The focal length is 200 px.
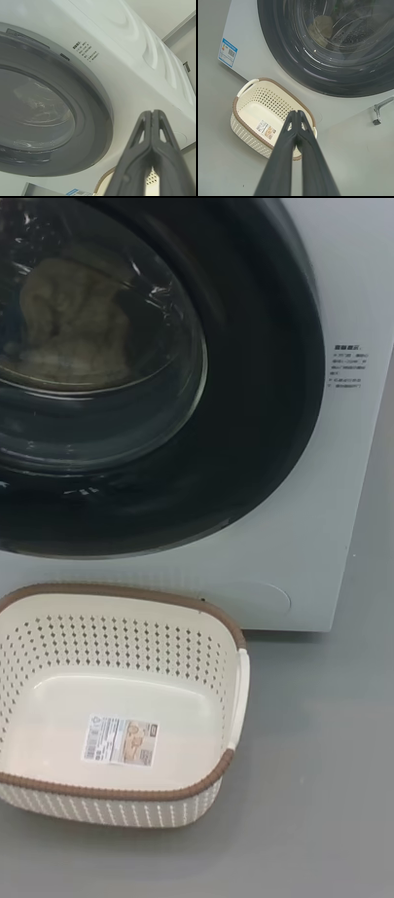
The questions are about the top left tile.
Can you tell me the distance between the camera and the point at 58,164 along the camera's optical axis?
55.0 centimetres

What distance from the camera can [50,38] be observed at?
0.351m

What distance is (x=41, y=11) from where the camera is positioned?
1.066 feet

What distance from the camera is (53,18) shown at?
329 millimetres

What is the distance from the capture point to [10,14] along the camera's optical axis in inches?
13.21

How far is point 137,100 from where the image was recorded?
416 mm

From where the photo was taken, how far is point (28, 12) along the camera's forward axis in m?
0.330

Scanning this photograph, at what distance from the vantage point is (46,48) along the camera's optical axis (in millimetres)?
347

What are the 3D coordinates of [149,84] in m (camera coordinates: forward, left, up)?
(0.387, -0.098, 0.027)

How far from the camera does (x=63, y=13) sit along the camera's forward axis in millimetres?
322
